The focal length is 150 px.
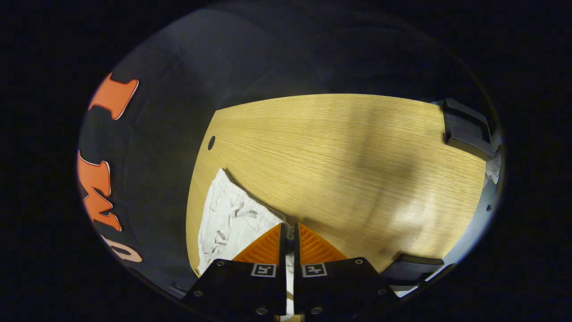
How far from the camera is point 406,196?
10.6 centimetres

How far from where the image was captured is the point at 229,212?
0.816 ft

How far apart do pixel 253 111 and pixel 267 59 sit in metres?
0.364

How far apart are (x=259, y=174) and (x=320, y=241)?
174 millimetres

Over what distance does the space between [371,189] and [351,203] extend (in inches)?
1.12

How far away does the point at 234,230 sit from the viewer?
8.84 inches

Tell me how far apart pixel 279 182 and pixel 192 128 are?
52.0 centimetres

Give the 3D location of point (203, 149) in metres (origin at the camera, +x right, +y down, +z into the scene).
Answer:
(-0.339, -0.069, 0.509)

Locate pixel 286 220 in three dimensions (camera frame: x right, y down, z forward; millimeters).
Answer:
(-1, 90, 188)

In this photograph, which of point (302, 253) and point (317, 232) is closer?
point (302, 253)

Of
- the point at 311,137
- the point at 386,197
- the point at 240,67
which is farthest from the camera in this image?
the point at 240,67

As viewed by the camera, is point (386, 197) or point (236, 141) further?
point (236, 141)

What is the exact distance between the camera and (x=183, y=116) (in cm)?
43.7

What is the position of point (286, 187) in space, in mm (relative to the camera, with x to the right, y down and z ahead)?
(0, 38, 205)

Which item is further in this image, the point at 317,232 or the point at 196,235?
the point at 196,235

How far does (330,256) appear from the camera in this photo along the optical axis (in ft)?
0.257

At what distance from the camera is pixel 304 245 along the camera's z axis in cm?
9.6

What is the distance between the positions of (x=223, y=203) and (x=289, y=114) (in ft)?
0.824

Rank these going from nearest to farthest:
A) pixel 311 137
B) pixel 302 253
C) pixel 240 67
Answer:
pixel 302 253
pixel 311 137
pixel 240 67

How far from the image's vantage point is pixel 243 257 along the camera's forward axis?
0.254 feet

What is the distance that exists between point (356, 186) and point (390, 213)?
0.053m

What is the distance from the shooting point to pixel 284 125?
24.7 cm

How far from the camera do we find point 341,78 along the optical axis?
592 mm
